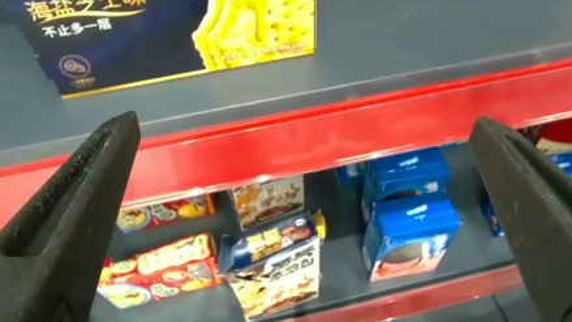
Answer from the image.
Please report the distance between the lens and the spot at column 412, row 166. I'd estimate 55.5 cm.
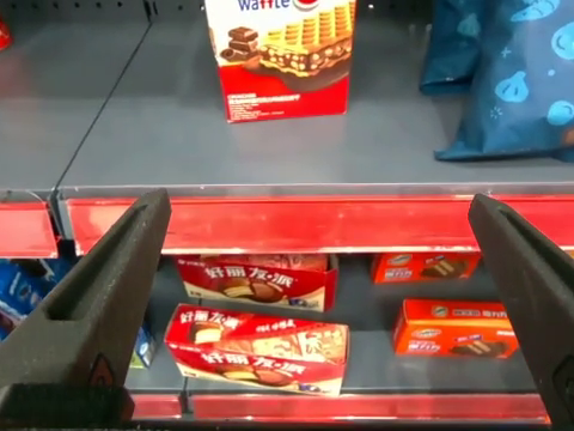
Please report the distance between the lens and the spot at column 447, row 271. I'd estimate 68.0 cm.
